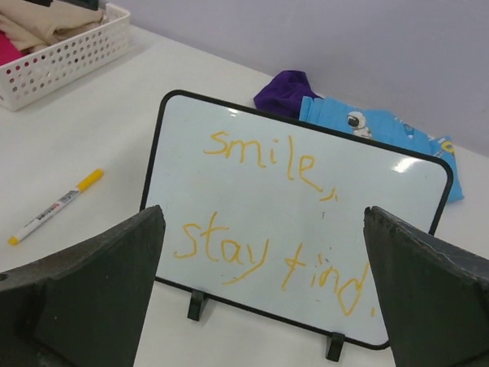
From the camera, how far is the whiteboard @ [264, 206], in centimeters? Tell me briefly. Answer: 36.3 cm, roughly.
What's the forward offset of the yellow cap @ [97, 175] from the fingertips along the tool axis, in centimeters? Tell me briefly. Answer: Roughly 23.2 cm.
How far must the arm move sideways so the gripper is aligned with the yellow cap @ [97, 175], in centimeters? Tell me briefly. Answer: Roughly 24.1 cm to the left.
